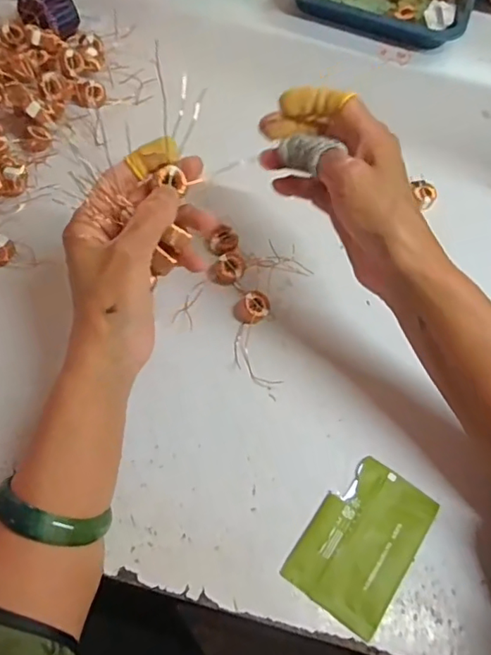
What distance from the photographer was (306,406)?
410 mm

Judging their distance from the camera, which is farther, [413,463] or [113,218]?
[413,463]

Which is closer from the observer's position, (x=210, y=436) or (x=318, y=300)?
(x=210, y=436)

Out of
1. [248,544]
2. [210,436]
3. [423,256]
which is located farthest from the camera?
[210,436]

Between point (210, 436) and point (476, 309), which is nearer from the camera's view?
point (476, 309)

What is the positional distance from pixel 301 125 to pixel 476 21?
17.52 inches

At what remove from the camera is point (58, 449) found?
31.1 cm

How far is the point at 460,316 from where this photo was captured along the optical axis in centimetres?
32.2

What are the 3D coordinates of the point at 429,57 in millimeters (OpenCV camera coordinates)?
(213, -312, 638)

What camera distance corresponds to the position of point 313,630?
335 mm

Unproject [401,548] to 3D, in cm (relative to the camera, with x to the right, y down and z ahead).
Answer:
(10.5, 14.9, 36.5)

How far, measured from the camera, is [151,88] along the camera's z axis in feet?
1.86

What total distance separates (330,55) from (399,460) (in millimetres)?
457

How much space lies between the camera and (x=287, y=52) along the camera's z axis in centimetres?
61.4

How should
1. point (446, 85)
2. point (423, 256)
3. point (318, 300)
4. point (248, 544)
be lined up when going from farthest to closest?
point (446, 85) → point (318, 300) → point (248, 544) → point (423, 256)

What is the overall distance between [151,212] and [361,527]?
0.25 m

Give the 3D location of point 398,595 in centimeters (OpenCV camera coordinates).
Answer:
(10.0, 17.5, 35.2)

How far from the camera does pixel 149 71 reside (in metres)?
0.57

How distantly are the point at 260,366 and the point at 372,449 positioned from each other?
0.339 feet

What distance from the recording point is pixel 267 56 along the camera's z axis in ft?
2.01

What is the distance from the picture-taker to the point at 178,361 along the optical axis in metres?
0.42

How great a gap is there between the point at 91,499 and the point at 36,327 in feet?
0.54

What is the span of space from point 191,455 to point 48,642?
0.461 ft
